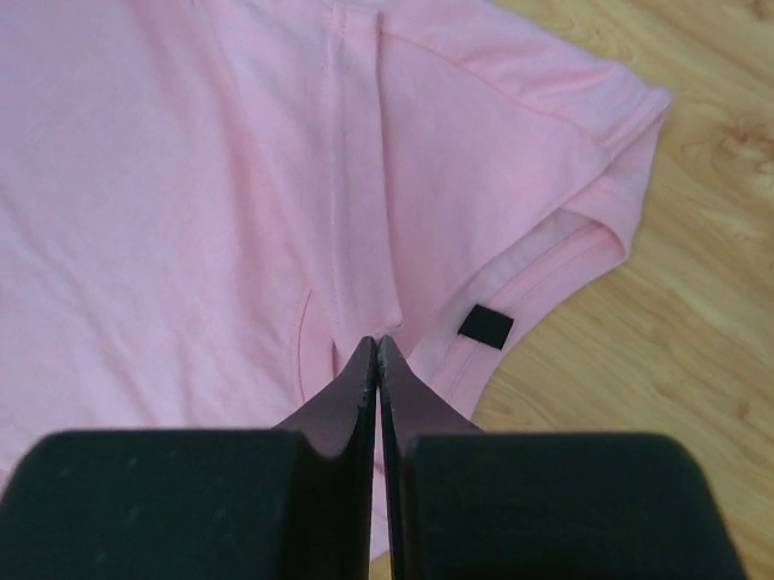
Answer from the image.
In the frame, the black tag relative to the pink cloth at pixel (x=248, y=186) is on the right.
The vertical direction in the picture that takes the black tag to the pink cloth at pixel (x=248, y=186) is up.
